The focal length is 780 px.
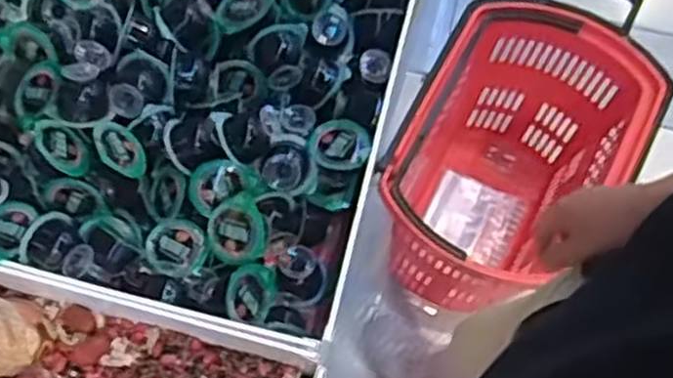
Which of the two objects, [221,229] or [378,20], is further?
[378,20]

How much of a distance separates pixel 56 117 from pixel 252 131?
0.177 metres

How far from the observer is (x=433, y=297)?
4.732 ft

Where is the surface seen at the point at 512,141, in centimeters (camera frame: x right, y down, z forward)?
(34.0, -8.9, 164.5)

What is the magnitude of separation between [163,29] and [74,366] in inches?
12.54

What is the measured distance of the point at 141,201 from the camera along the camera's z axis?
720mm

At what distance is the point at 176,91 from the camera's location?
0.726 m

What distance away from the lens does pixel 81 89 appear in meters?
0.679

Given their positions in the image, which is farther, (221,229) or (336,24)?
(336,24)

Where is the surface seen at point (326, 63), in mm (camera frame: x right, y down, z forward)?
(-13, -118, 774)

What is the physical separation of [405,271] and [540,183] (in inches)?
15.21

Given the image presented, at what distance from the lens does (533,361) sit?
44.4 centimetres

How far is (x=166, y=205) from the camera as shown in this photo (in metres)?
0.715

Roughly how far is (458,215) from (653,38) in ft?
2.035

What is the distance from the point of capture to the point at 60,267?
0.635 m

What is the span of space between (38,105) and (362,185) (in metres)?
0.300

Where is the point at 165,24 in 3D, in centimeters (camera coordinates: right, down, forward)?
(-16.1, -15.1, 73.1)

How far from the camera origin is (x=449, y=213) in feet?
5.111

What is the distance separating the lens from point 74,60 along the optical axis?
715 mm

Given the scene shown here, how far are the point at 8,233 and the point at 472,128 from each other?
3.751 feet
